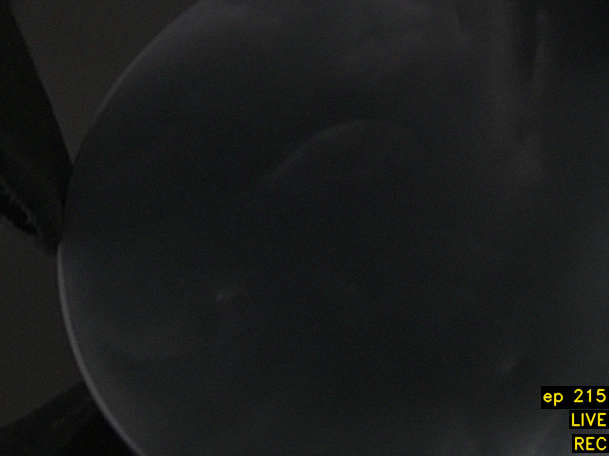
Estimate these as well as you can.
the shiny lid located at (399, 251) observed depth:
9.9cm
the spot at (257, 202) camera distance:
10.5cm
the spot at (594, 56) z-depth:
10.7cm
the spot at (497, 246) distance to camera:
9.8cm
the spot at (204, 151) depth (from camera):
10.9cm
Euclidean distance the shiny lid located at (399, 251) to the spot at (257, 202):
1.8cm
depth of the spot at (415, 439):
9.0cm
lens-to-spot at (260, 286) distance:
10.0cm
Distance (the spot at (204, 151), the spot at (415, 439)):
4.4cm
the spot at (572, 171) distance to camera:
10.0cm
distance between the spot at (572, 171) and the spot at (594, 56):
1.7cm
